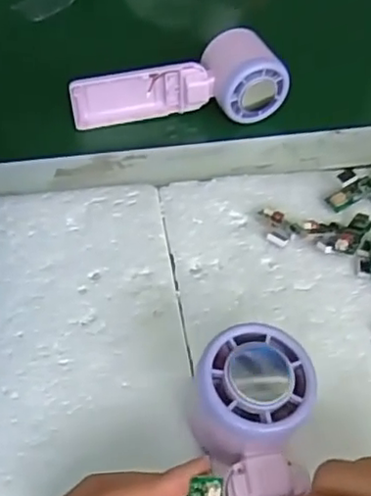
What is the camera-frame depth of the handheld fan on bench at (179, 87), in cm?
50.1
